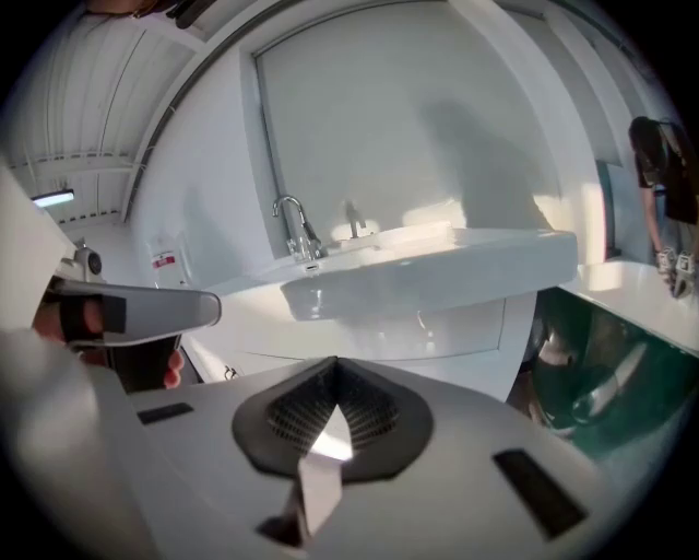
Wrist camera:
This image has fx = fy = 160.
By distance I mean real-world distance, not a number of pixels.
> Distance, pixel <378, 354> to pixel <364, 161>?
Roughly 29.6 inches.
> For this image, determine the depth of pixel <352, 279>.
Roughly 6.0 inches.
> Length of the straight line joining pixel <215, 300> and pixel <352, 279>?
Roughly 4.5 inches.
> How far off is pixel <371, 205> from whoever took this picture?
Roughly 26.9 inches.
> In this picture, how far from the camera is pixel <364, 161>?
Roughly 24.9 inches.
> Could you figure out which of pixel <222, 211> and pixel <215, 300> is farther away?
Pixel <222, 211>.
> Is it pixel <378, 354> or pixel <448, 140> that's closer to the camera?
Pixel <378, 354>.
> Roughly how far is pixel <371, 205> from pixel <448, 140> in the actual scene?
Roughly 17.8 inches.
